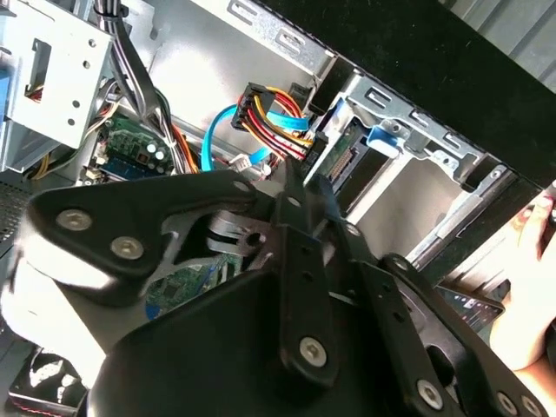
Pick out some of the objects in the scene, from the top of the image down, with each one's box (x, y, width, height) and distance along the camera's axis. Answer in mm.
black power connector: [288, 83, 24, 26]; 285 mm
green circuit board: [106, 116, 67, 59]; 325 mm
green circuit board: [317, 120, 47, 62]; 195 mm
green circuit board: [146, 255, 96, 60]; 434 mm
black smartphone: [434, 285, 71, 48]; 472 mm

